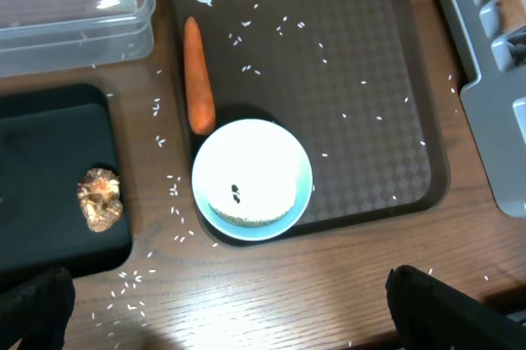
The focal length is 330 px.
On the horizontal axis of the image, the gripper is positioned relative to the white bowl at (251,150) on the left.
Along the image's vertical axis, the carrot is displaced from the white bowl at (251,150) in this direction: up.
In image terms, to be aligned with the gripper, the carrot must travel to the right.
